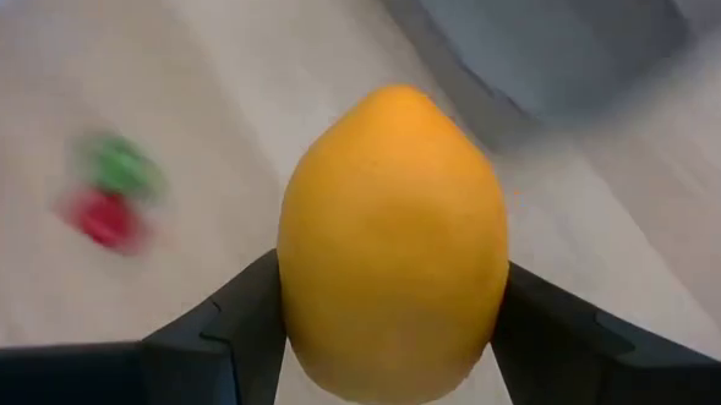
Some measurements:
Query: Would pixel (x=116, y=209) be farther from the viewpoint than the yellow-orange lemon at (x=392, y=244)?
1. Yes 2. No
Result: 1
